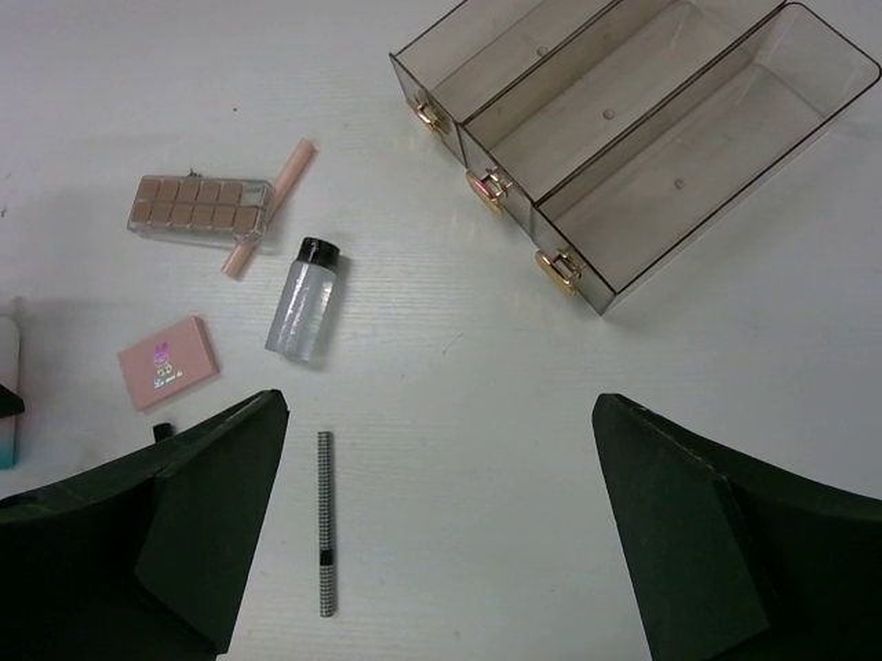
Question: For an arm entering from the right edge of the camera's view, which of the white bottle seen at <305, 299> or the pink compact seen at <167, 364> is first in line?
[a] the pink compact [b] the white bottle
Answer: b

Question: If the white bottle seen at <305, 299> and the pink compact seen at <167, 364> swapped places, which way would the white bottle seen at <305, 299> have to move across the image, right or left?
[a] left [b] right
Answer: a

